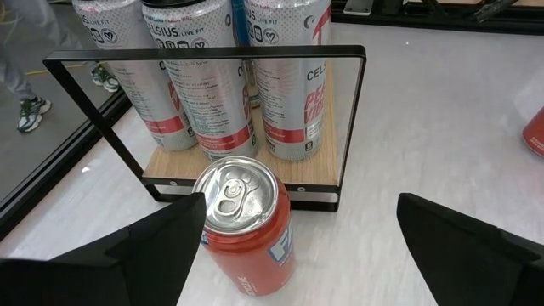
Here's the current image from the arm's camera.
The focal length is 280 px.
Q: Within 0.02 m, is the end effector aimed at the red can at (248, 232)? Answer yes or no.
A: No
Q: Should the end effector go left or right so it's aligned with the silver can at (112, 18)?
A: Left
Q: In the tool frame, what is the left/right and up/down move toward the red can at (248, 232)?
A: Left by 0.024 m and down by 0.035 m
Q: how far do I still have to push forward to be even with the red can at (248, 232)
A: 0.031 m
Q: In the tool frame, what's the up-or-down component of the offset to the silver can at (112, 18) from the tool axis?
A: Up by 0.080 m
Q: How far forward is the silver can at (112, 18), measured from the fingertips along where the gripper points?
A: 0.109 m
